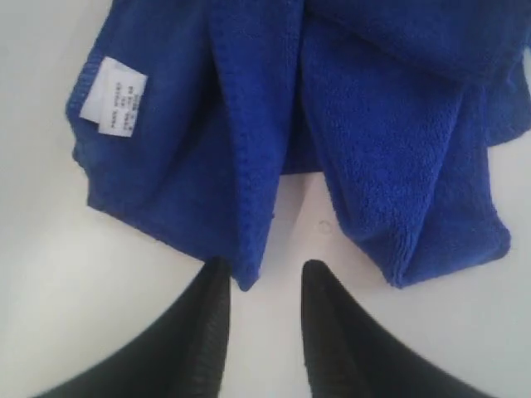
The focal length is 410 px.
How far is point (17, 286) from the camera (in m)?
0.186
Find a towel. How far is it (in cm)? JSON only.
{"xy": [331, 123], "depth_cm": 15.7}
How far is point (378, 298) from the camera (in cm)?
16.7
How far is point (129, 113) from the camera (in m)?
0.161
